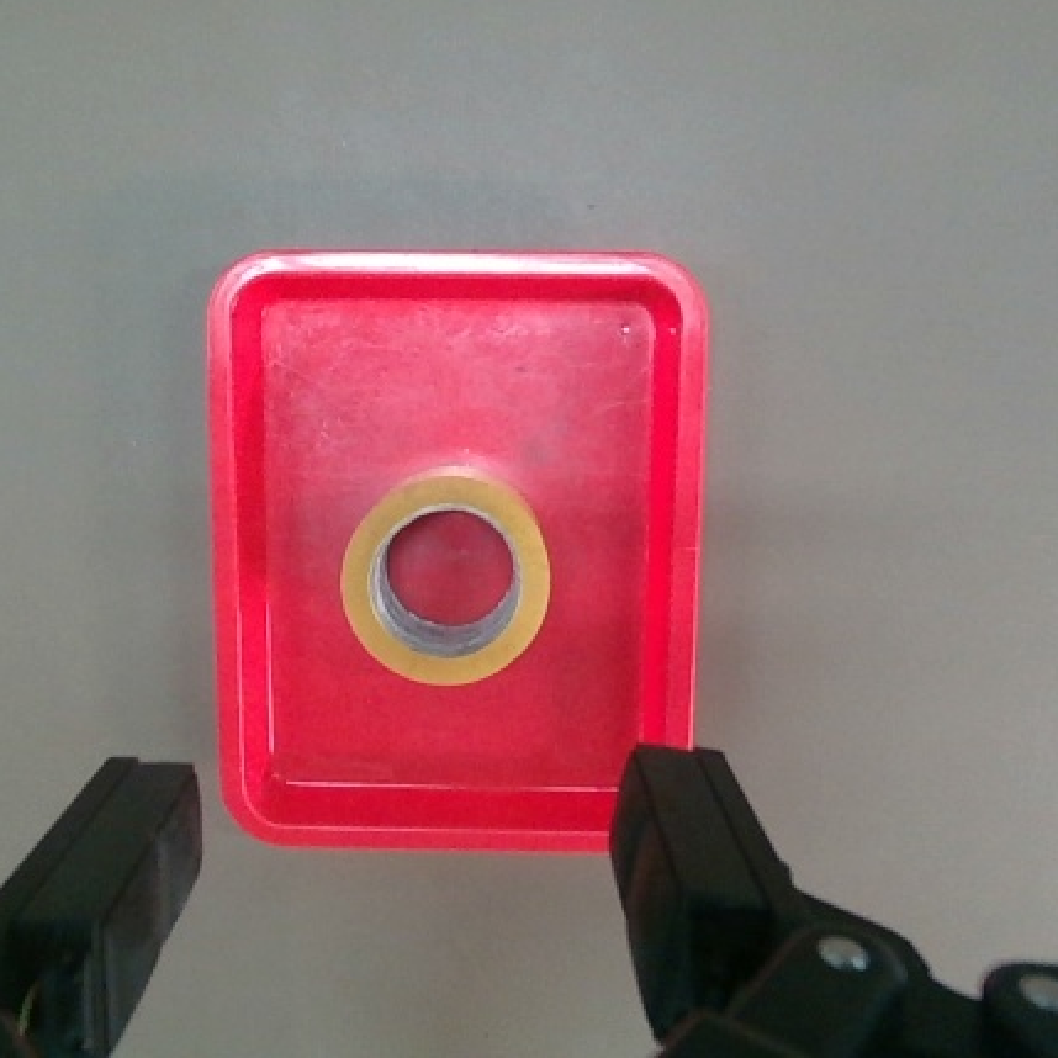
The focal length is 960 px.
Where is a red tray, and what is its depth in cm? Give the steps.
Position in the image: (445, 686)
Edge pixels: (451, 846), (458, 254)
Span in the image = √((458 − 451)² + (846 − 254)²) = 592 px
Real span ≈ 33.0 cm
Distance = focal length × real span ÷ span in the image = 960 × 33.0 ÷ 592 = 53.5 cm
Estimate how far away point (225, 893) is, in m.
0.579
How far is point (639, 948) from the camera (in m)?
0.154
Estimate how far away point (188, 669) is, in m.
0.563
